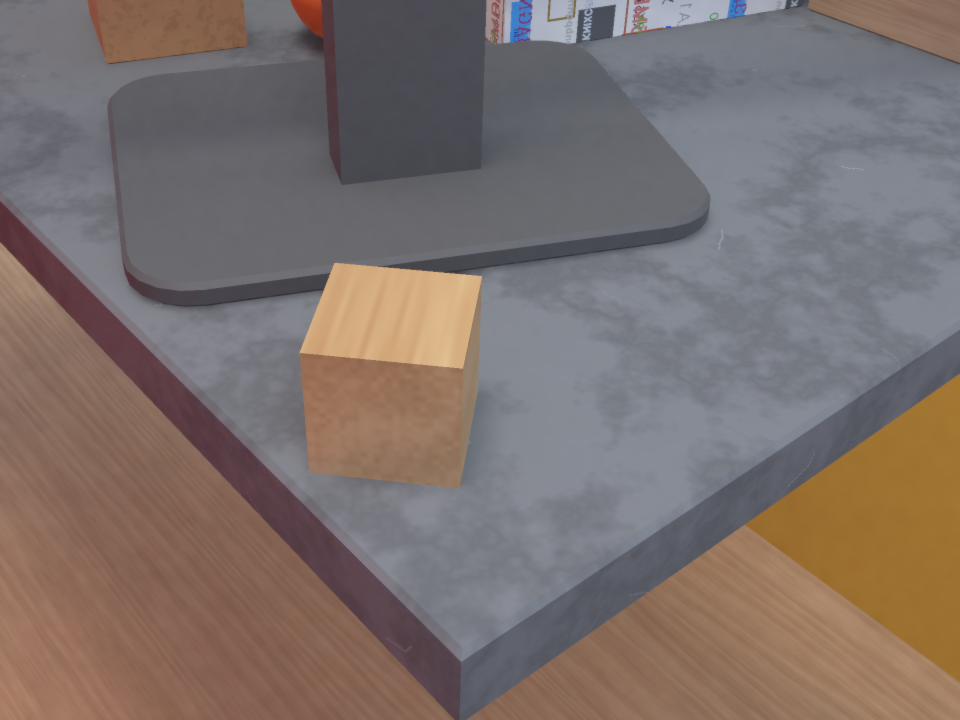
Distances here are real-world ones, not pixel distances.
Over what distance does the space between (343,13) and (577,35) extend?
0.201 meters

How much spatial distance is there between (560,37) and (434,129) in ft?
0.525

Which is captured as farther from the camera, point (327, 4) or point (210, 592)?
point (210, 592)

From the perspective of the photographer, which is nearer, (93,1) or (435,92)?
(435,92)

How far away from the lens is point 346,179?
448 millimetres

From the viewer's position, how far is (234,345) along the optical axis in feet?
1.265

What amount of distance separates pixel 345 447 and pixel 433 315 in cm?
4.5

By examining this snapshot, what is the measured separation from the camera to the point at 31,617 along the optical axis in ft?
4.335

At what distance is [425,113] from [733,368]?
150 millimetres

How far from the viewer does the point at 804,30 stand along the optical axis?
1.988 ft

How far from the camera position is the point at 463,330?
0.323 meters

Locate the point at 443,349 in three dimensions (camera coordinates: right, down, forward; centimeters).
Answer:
(-1.0, -0.3, 31.6)

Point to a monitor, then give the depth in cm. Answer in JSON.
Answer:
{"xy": [388, 160], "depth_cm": 44.8}

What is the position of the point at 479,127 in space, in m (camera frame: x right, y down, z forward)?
(0.000, -0.088, 0.451)

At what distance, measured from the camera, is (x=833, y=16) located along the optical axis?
2.024 feet

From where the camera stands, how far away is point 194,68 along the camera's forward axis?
1.802 feet

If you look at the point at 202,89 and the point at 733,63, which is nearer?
the point at 202,89

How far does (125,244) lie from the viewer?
0.413 metres
